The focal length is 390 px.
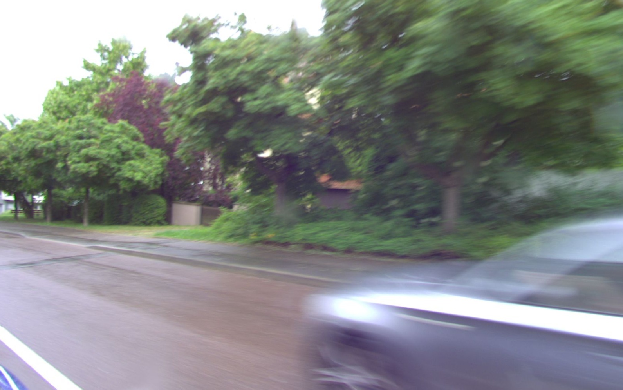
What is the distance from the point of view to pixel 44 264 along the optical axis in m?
9.46

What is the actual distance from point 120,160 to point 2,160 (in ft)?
27.3

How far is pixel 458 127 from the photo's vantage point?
7.41 m

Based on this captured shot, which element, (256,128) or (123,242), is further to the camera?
(123,242)

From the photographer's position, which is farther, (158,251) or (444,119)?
(158,251)

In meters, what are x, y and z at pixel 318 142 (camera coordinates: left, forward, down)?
(-0.20, 11.17, -1.46)

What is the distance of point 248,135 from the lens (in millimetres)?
8873

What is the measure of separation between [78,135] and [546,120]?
18631 mm

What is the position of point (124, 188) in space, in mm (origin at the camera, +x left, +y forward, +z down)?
(8717, 18537, -287)

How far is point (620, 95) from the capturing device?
228 inches

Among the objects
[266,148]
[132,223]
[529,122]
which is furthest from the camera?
[132,223]

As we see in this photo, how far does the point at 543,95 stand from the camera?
5.44 metres

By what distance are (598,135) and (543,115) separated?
147 centimetres

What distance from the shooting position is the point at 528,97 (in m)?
5.95

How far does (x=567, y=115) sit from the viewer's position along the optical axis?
6318mm

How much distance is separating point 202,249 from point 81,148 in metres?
10.8

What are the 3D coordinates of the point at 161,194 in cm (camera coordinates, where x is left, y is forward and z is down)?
(867, 2296, -5)

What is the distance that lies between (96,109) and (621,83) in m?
24.6

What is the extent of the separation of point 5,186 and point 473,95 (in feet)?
94.1

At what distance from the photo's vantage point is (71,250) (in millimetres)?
12282

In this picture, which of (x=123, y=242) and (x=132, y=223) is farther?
(x=132, y=223)

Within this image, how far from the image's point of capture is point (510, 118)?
252 inches

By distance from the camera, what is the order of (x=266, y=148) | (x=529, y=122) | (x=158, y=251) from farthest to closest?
(x=158, y=251)
(x=266, y=148)
(x=529, y=122)
